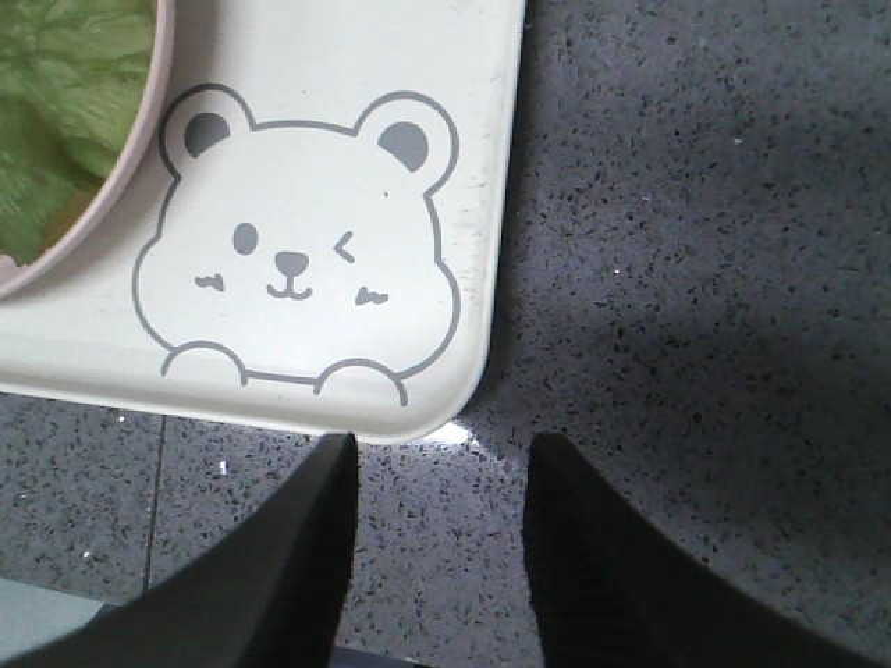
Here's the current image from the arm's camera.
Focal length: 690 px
Q: If I'm looking through this camera, how far away is the bear drawing at pixel (x=293, y=258)?
A. 12 centimetres
B. 23 centimetres
A: B.
Q: Does reaching the bear drawing at pixel (x=293, y=258) mean moving the hand left or right?
A. right
B. left
A: B.
